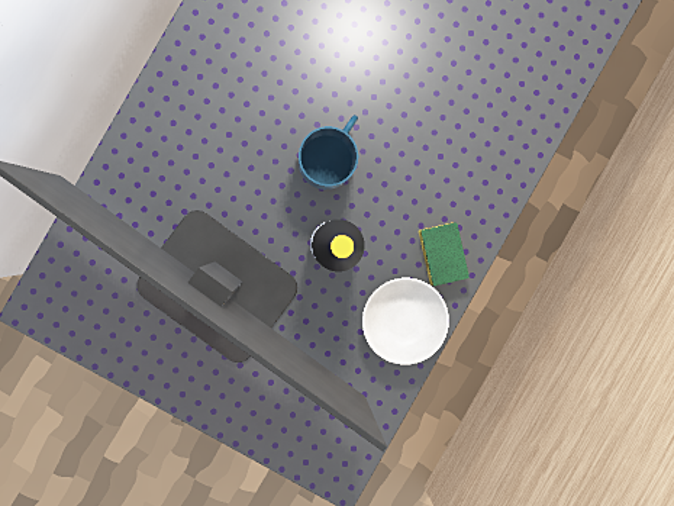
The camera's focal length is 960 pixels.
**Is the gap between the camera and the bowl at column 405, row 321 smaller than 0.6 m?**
No.

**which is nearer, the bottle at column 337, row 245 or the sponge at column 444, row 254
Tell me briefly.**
Going with the bottle.

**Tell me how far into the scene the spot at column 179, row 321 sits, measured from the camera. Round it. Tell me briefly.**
Around 1.6 m.

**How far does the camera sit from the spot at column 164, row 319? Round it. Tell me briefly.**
Estimated at 1.6 m.

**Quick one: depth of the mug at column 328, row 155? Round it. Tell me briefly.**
1.6 m, roughly.

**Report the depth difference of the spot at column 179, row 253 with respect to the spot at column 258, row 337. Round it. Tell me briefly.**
Just about 0.3 m.

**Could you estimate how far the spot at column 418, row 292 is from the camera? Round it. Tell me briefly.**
Looks like 1.6 m.

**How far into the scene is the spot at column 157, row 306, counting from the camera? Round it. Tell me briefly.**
Roughly 1.6 m.

